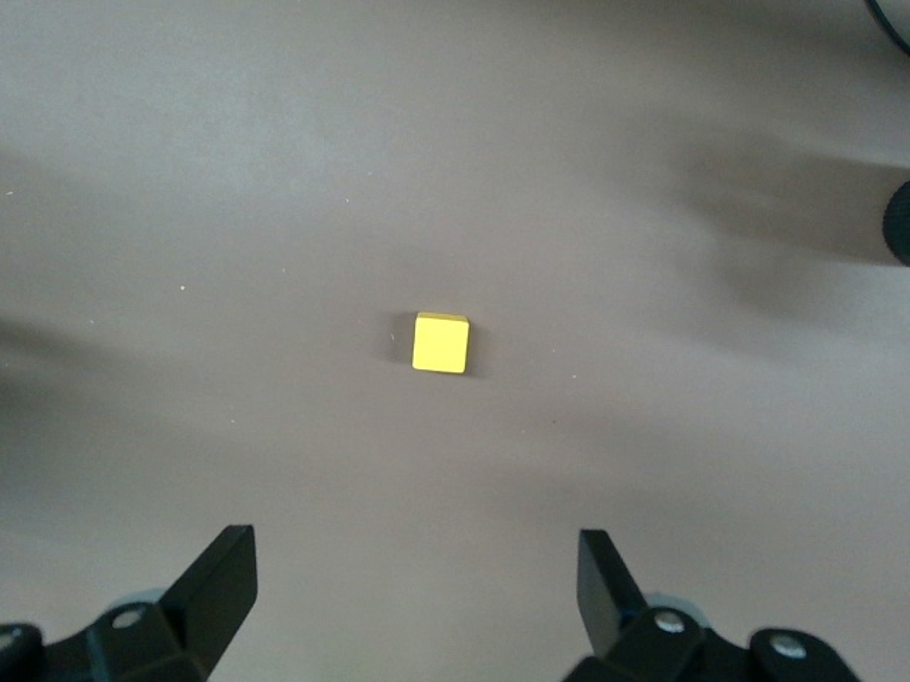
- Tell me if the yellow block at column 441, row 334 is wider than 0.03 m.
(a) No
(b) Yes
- (b)
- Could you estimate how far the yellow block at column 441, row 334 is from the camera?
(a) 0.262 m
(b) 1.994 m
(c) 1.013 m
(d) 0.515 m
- (d)
